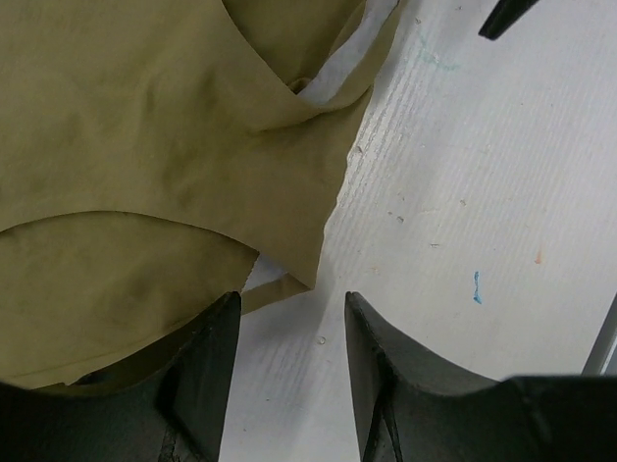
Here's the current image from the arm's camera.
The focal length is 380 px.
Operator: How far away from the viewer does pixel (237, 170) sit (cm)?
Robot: 15.4 cm
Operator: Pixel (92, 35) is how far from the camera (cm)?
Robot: 14.0 cm
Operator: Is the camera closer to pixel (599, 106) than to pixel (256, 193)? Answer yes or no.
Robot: no
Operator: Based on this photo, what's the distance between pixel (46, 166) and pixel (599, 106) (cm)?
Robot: 24.6 cm
